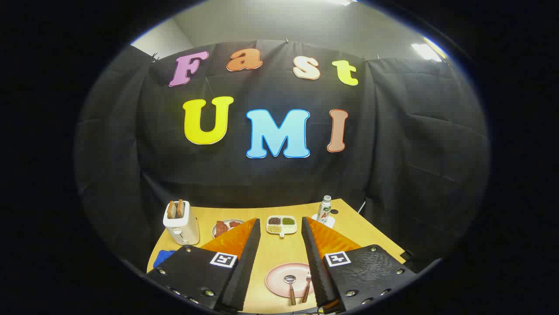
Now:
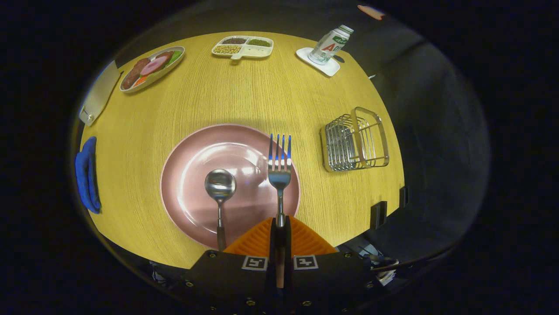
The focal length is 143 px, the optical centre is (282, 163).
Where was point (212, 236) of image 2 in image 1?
hidden
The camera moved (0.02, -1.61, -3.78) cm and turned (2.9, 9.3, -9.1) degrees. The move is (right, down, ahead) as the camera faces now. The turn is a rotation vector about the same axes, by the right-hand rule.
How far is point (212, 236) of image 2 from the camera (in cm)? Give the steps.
Match in image 1: hidden, so can't triangulate
Depth by eye: about 16.9 cm
